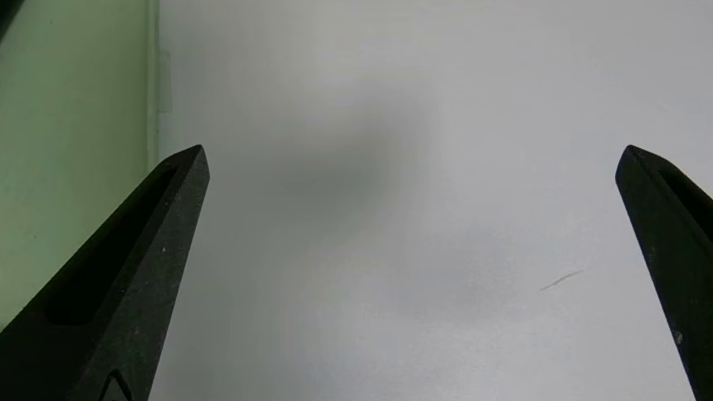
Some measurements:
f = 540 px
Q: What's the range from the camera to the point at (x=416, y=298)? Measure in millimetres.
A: 265 millimetres.
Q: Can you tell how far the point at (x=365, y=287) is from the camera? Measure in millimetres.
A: 265 millimetres.
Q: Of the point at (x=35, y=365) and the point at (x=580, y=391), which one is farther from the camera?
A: The point at (x=580, y=391).
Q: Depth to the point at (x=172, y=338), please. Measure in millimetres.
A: 261 millimetres.
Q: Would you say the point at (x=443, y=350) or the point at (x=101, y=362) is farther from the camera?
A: The point at (x=443, y=350).
